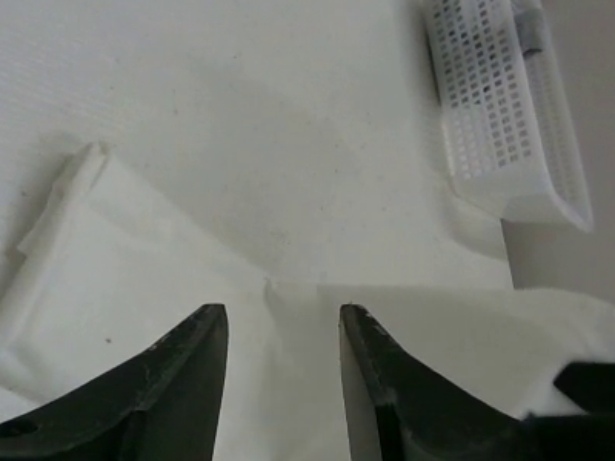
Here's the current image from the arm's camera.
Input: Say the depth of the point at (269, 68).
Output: 0.418 m
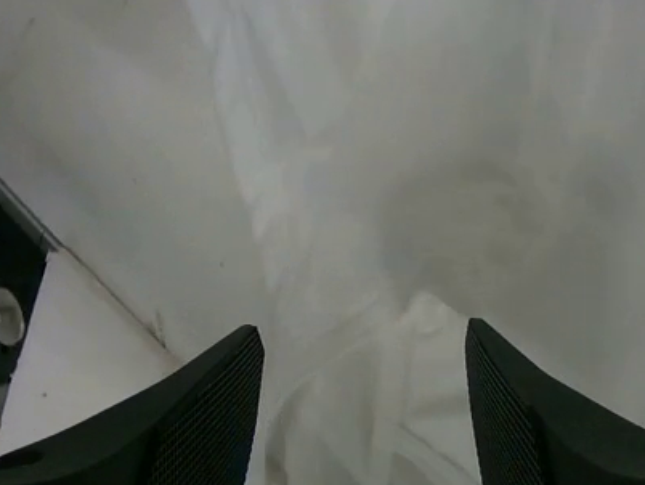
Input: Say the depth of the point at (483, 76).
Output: 0.184 m
